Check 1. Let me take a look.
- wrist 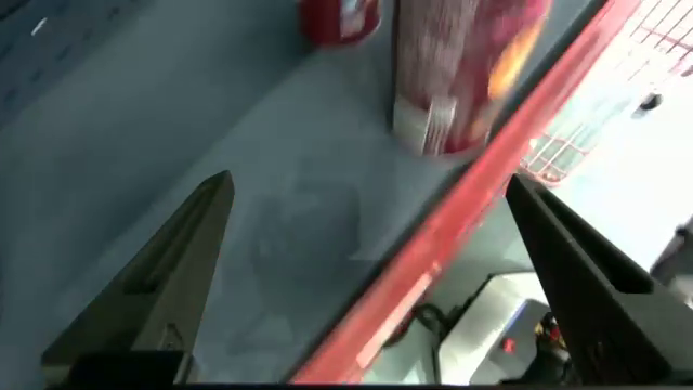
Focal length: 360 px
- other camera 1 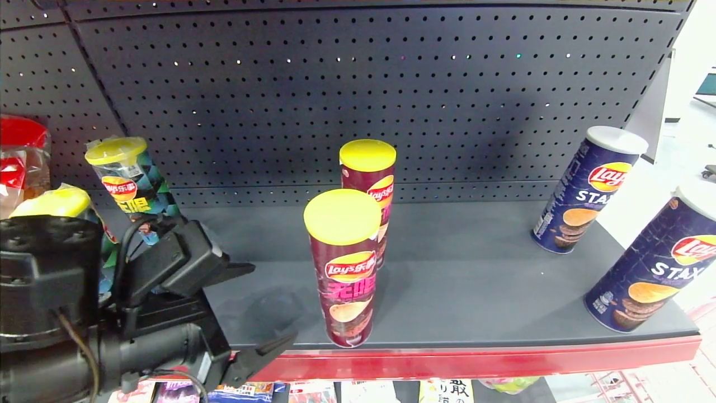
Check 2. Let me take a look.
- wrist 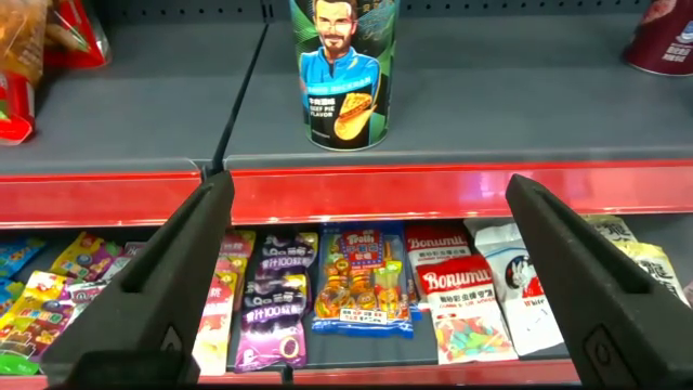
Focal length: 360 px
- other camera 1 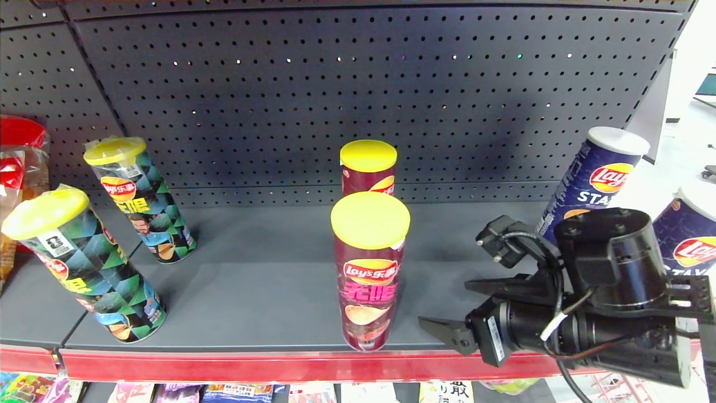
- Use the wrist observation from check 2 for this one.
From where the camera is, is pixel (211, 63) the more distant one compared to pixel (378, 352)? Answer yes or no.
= No.
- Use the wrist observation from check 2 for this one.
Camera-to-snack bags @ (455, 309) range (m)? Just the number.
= 0.573
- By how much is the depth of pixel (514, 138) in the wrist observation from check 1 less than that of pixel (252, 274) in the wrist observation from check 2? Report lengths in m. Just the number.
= 0.376
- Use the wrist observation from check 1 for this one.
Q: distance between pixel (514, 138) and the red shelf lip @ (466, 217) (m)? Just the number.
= 0.064
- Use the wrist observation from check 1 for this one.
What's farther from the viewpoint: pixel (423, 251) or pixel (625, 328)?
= pixel (423, 251)
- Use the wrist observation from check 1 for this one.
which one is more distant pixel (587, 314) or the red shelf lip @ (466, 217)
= red shelf lip @ (466, 217)
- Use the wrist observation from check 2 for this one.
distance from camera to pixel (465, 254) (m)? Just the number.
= 0.626
